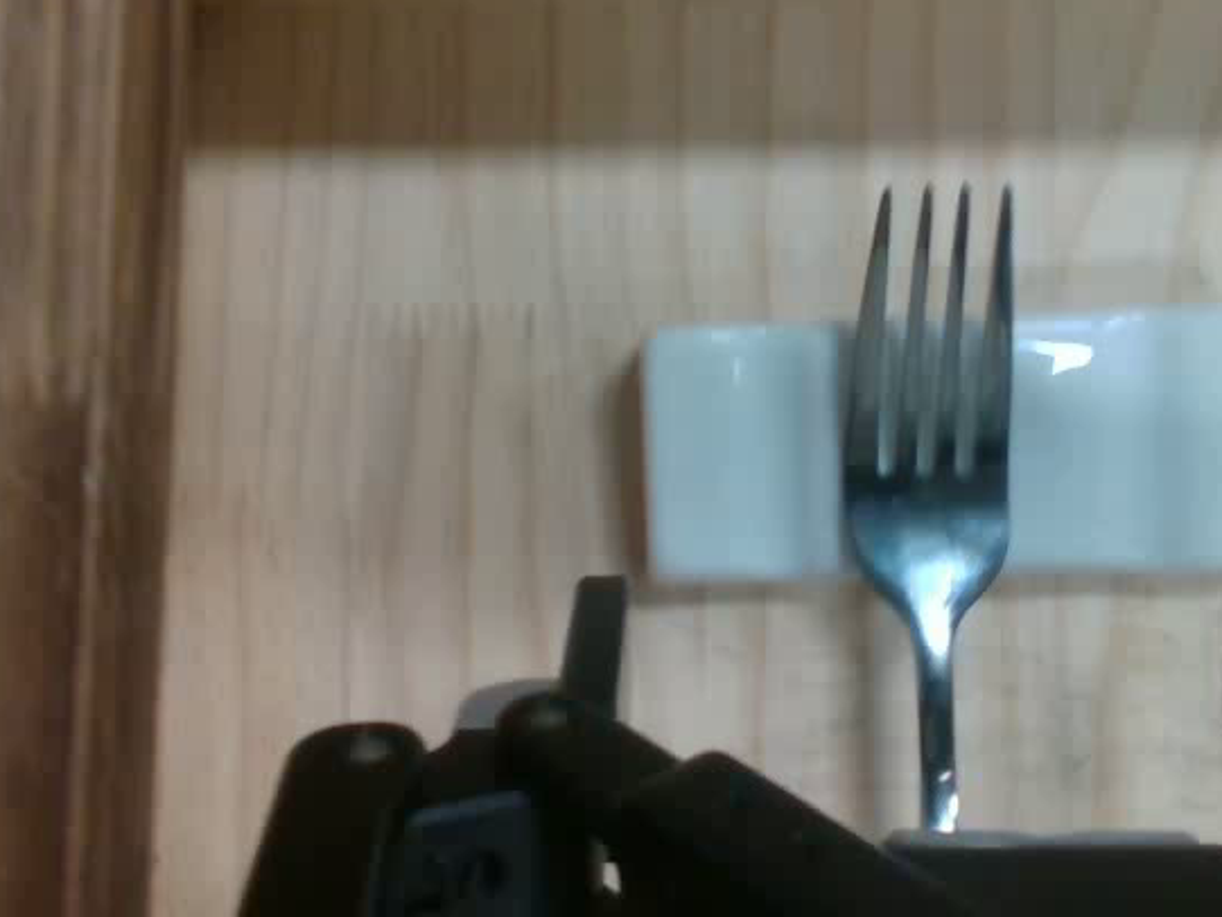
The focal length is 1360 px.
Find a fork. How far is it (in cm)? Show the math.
Pixel: (927, 437)
Edge pixels: (845, 508), (1005, 511)
Size in pixels = sqrt((1005 - 845)**2 + (511 - 508)**2) = 160 px
True size ~ 2.6 cm
Distance from the camera = focal length * true size / size in pixels = 1360 * 2.6 / 160 = 22.1 cm
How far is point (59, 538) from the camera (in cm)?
14.1
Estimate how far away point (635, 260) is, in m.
0.256
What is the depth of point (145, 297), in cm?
14.8
